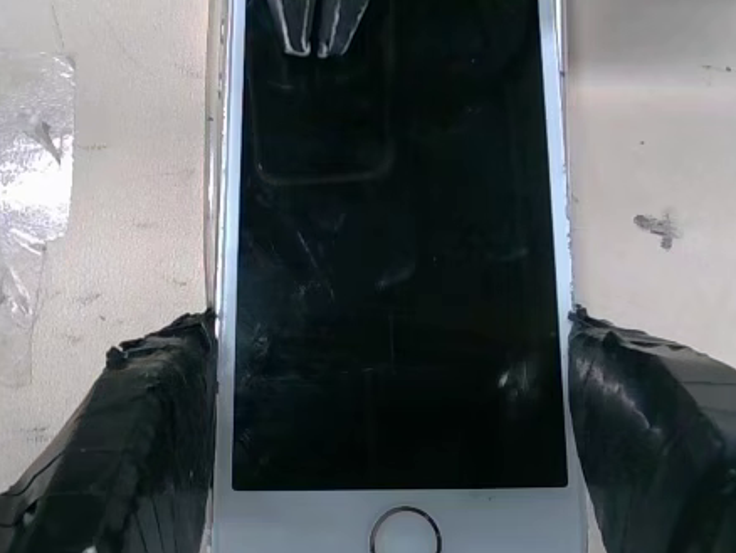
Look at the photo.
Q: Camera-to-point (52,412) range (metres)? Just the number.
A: 0.103
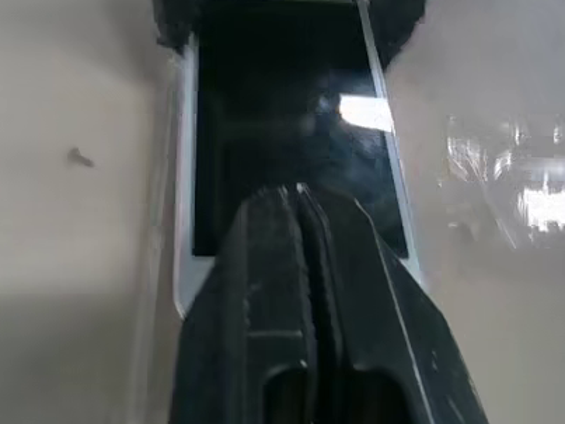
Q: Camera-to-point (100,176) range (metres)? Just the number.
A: 0.142
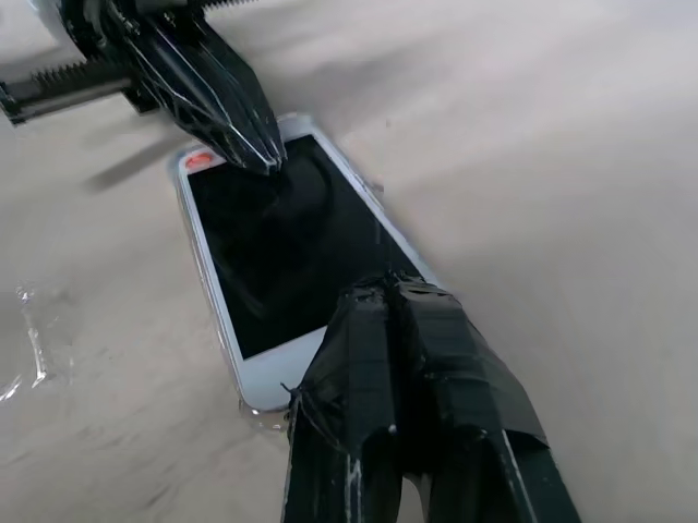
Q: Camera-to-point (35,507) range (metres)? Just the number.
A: 0.092
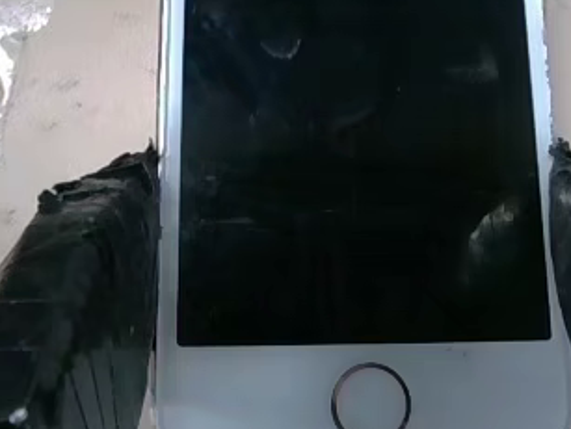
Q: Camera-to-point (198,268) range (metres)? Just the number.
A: 0.099
